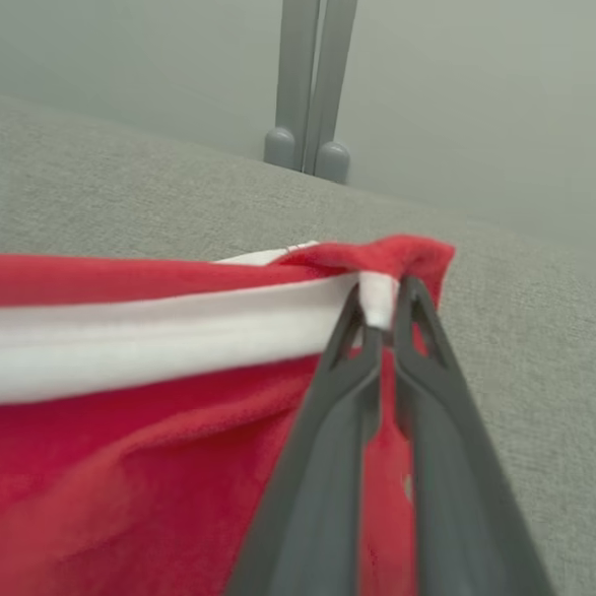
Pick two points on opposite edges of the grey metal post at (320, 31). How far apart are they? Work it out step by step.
Real size ≈ 7.6 cm
Edges: (281, 28), (351, 35)
Size in pixels = √((351 − 281)² + (35 − 28)²) = 70 px
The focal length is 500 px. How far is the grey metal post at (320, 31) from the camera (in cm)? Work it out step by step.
Depth = focal length × real size / size in pixels = 500 × 7.6 / 70 = 54.3 cm
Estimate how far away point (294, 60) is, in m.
0.559
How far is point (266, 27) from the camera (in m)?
0.540
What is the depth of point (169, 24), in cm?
55.6
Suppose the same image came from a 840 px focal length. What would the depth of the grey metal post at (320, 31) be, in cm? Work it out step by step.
Depth = focal length × real size / size in pixels = 840 × 7.6 / 70 = 91.2 cm
